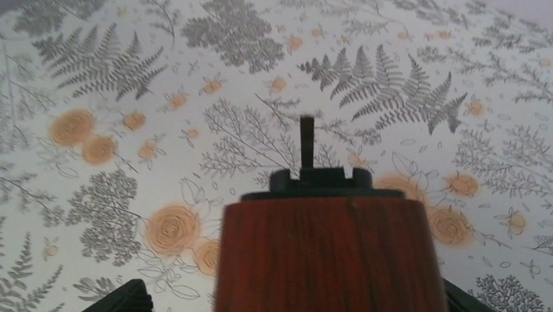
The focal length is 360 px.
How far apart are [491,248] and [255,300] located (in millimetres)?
249

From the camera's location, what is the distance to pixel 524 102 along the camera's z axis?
318 mm

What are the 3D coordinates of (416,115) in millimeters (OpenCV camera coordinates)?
(123, -36, 316)

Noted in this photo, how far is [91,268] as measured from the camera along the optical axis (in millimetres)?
260

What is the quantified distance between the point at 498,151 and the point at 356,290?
287 millimetres

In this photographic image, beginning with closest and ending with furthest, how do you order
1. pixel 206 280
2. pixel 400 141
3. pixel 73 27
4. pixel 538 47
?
pixel 206 280
pixel 400 141
pixel 538 47
pixel 73 27

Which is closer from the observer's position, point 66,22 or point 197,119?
point 197,119

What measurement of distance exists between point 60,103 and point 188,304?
234mm

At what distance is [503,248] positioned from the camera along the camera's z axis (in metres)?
0.250

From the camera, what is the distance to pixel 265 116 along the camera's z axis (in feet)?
1.065

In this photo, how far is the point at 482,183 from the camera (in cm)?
27.8

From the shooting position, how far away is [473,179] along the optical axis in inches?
11.04

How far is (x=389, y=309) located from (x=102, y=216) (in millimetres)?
270

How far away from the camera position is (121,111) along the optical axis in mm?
337

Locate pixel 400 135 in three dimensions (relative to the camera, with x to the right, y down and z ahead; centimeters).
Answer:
(10.6, -1.7, 30.6)

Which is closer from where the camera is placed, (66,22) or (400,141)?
(400,141)

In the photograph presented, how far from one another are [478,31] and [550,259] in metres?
0.237

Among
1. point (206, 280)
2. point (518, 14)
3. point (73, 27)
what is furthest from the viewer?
point (73, 27)

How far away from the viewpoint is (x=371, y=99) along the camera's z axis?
1.077ft

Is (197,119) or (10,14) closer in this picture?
(197,119)

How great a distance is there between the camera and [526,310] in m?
0.228

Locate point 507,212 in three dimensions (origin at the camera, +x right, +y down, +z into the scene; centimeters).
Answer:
(17.4, 4.2, 26.5)

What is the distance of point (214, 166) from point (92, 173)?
10.4cm
